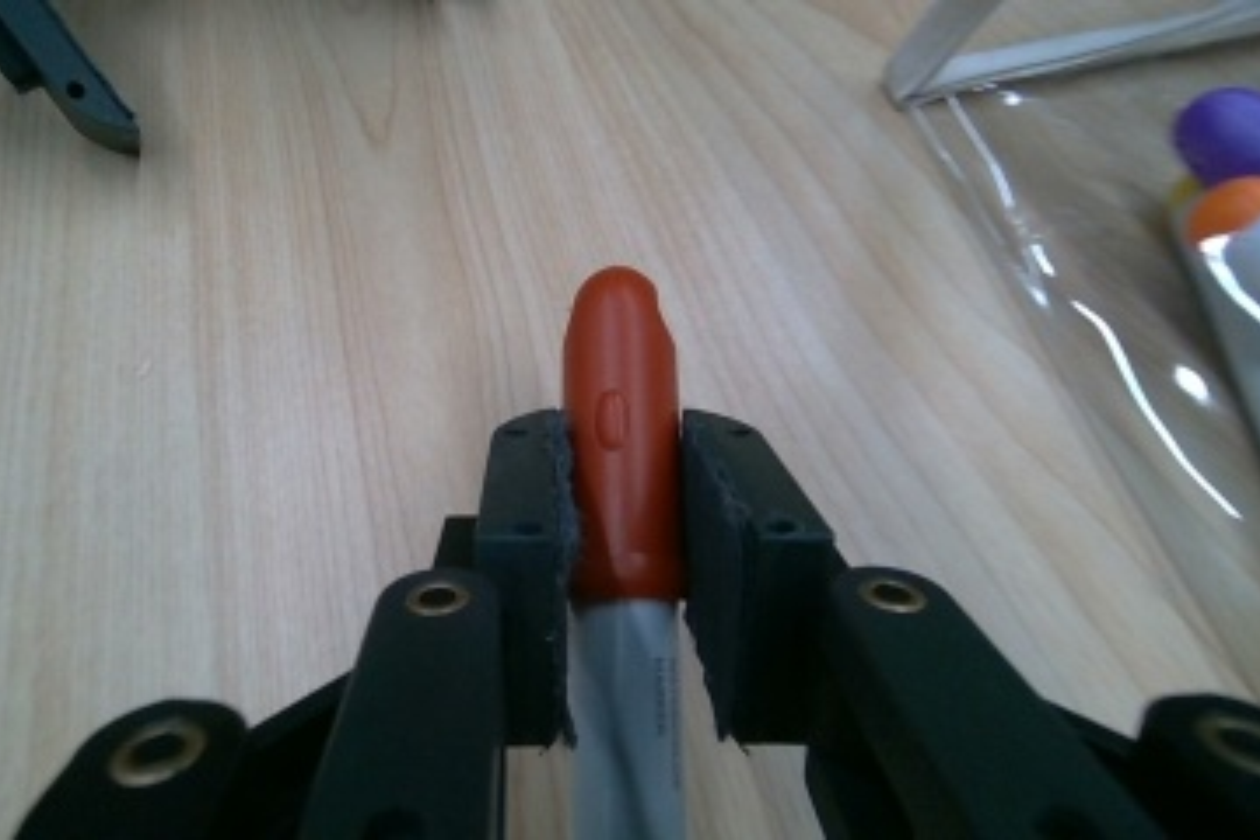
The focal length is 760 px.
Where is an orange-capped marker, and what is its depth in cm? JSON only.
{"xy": [617, 341], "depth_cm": 10.3}
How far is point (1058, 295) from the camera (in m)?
0.15
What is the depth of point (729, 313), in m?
0.15
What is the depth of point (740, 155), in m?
0.17
